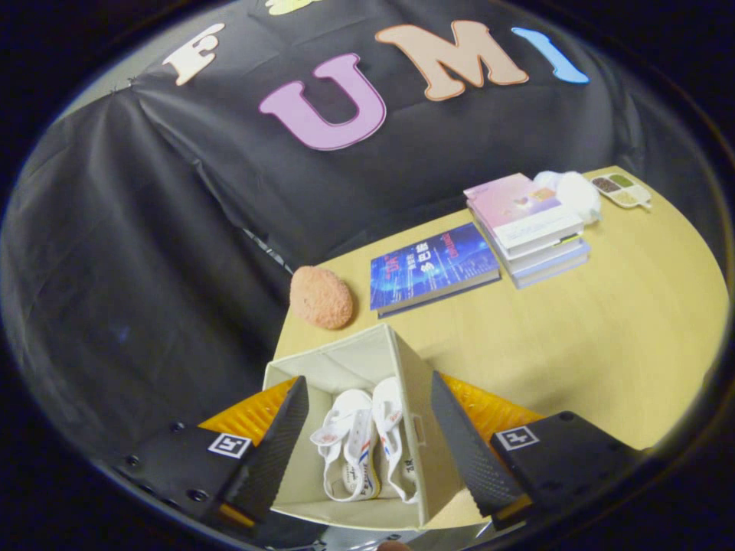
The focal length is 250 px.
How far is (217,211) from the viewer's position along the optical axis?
69.0cm

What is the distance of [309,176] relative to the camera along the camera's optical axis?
0.691 meters

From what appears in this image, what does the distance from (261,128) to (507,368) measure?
875mm

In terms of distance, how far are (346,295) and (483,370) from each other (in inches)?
12.70

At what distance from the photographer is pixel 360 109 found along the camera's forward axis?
0.532 m

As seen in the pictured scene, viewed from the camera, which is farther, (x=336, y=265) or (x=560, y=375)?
(x=336, y=265)

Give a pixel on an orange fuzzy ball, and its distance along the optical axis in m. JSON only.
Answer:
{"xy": [321, 297], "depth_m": 0.521}

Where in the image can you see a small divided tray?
(621, 190)

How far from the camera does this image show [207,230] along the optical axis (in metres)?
0.650

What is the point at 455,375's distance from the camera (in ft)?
1.142

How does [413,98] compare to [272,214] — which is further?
[272,214]

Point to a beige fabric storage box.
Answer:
(415, 383)

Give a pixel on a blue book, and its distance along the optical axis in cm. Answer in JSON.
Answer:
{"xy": [432, 268], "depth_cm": 49.3}

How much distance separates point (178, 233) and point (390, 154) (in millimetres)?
660

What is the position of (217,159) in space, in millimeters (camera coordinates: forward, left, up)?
(619, 482, 433)

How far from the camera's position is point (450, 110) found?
508 millimetres

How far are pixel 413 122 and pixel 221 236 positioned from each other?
684mm

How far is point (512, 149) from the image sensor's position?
560 millimetres

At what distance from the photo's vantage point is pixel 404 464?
0.260 m

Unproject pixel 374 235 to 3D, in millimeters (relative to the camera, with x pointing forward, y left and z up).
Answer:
(808, -23, 150)

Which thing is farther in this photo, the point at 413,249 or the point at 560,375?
the point at 413,249
